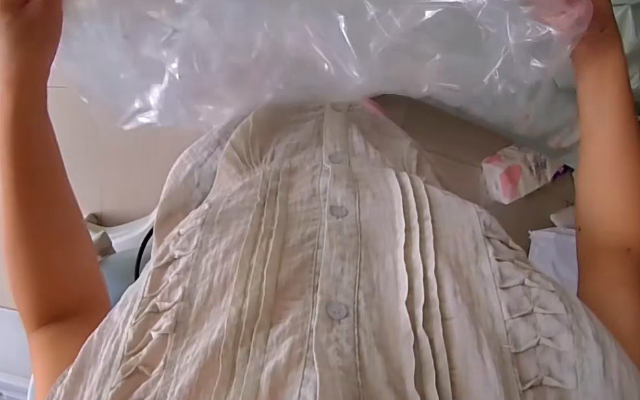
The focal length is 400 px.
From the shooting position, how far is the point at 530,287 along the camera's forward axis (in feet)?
0.74

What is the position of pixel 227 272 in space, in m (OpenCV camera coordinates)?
(-0.059, 0.045, 0.244)

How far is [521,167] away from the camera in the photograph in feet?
4.73

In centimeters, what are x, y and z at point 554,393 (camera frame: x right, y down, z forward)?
(13.6, 10.1, 17.8)

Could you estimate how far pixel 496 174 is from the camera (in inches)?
56.59

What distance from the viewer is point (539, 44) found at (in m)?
0.27

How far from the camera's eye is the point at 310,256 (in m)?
0.26

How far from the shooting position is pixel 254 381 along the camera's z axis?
18.6 centimetres

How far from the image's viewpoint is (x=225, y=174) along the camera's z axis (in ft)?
1.25

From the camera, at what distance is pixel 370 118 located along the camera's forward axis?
451mm

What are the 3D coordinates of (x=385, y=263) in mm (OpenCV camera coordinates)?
(43, 41, 259)

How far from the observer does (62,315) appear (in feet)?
0.87
